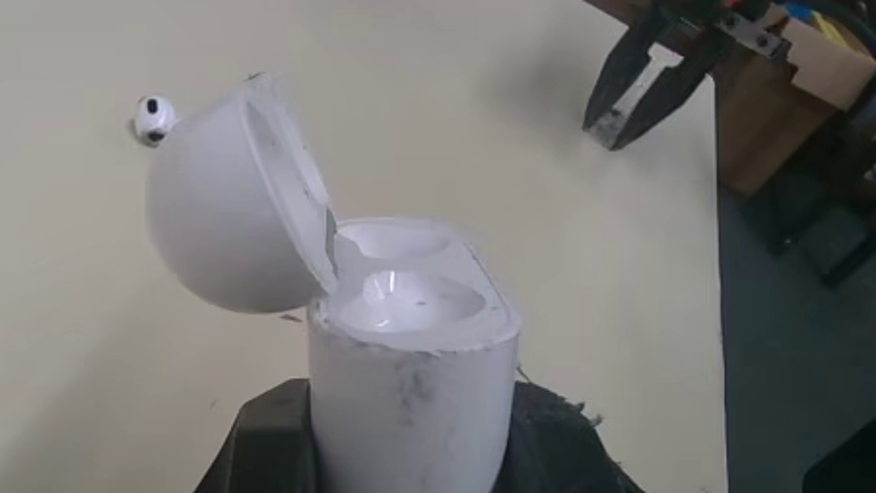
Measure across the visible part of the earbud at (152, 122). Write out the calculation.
Physical size ≈ 1.6 cm
Edges: (144, 140), (164, 98)
Size in the image = sqrt((164 - 144)^2 + (140 - 98)^2) = 47 px
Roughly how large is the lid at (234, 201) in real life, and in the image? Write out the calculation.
Physical size ≈ 2.1 cm
Edges: (191, 114), (289, 309)
Size in the image = sqrt((289 - 191)^2 + (309 - 114)^2) = 218 px
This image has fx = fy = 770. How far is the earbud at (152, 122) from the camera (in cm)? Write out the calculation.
Depth = focal length * physical size / size in the image = 770 * 1.6 / 47 = 26.2 cm
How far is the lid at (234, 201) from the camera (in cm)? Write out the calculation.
Depth = focal length * physical size / size in the image = 770 * 2.1 / 218 = 7.4 cm
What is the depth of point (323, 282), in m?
0.07
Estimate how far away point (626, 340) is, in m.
0.30
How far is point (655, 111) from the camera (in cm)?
41.4
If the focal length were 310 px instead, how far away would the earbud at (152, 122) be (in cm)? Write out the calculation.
Depth = focal length * physical size / size in the image = 310 * 1.6 / 47 = 10.6 cm
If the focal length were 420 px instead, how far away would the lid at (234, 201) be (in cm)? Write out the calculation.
Depth = focal length * physical size / size in the image = 420 * 2.1 / 218 = 4.0 cm
